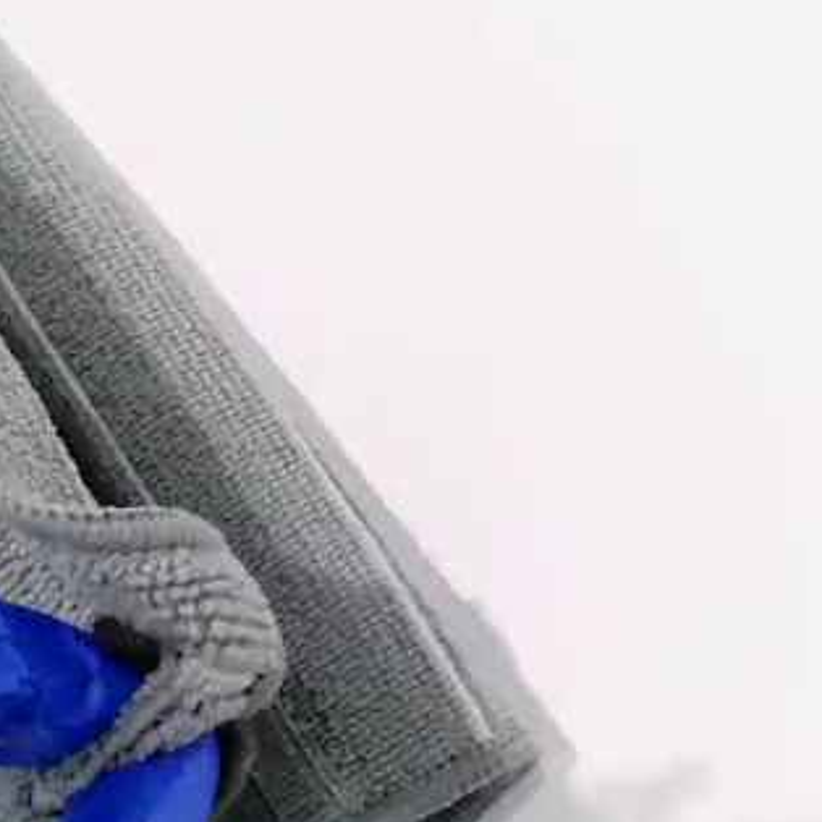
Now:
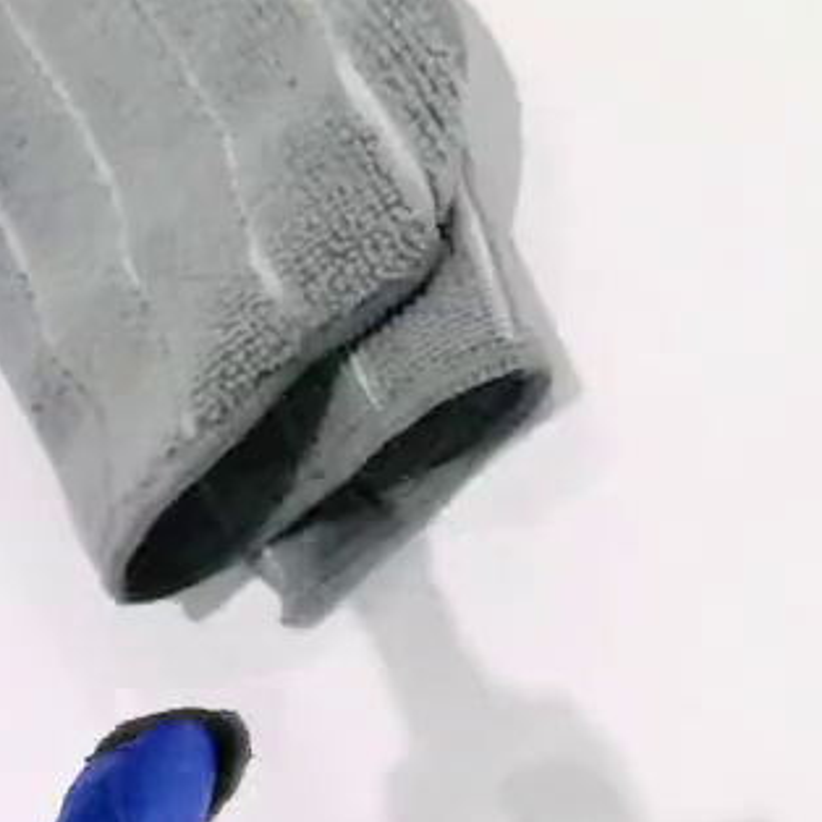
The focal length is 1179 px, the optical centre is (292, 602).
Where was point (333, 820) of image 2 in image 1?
out of view
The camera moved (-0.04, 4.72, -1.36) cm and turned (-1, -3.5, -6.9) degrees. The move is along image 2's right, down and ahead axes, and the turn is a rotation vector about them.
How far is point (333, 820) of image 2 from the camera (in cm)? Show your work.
Same point in image 1: out of view, so can't triangulate
Depth ~ 20.6 cm
